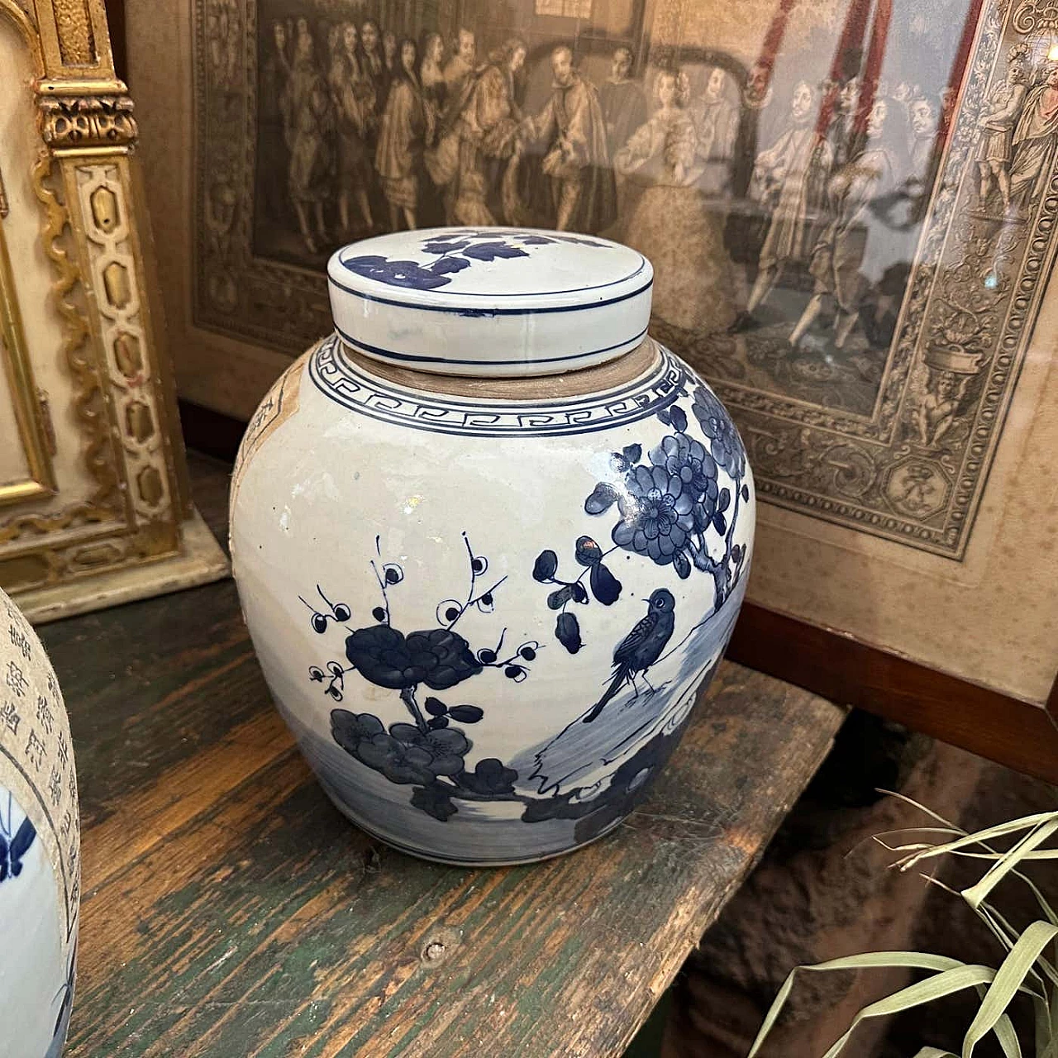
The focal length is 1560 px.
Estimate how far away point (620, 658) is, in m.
0.698
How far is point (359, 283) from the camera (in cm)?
69.8
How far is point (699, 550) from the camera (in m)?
0.711
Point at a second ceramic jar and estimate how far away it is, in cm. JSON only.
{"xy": [491, 540], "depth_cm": 66.8}
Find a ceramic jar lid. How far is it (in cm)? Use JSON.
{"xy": [489, 301], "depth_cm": 67.4}
